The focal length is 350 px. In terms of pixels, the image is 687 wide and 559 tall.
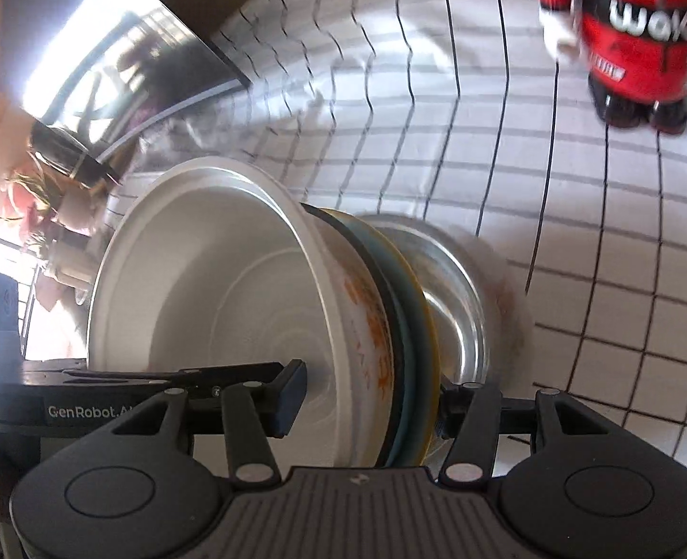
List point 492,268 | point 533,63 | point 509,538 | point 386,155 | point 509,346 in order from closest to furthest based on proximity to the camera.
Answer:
point 509,538 → point 509,346 → point 492,268 → point 533,63 → point 386,155

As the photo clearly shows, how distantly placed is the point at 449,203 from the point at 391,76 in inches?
5.90

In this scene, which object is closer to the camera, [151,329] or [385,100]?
[151,329]

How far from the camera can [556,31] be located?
156mm

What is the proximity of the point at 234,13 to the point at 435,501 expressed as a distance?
49.9 centimetres

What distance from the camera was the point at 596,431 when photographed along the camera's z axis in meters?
0.060

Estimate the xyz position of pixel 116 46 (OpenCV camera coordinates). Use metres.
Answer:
(-0.298, -0.301, 0.317)

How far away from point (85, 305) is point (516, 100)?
0.905 m

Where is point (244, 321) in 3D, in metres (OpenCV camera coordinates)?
(-0.044, 0.019, 0.155)

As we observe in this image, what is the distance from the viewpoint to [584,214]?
0.216 metres

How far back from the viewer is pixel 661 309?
16.8cm

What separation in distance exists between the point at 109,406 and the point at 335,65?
38.7 centimetres

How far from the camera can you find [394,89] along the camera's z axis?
32.4 cm

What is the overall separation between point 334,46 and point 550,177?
0.272m

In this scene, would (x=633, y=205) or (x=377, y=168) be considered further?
(x=377, y=168)

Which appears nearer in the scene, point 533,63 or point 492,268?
point 492,268

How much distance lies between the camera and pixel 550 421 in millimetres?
65

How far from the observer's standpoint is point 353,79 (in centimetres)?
34.1

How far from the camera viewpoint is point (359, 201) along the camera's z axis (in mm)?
335

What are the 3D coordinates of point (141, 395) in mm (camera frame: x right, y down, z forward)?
(-71, 40, 105)

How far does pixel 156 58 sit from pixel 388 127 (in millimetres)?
300

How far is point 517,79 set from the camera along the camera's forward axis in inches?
10.28

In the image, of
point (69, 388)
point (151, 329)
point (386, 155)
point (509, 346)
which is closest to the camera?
point (69, 388)
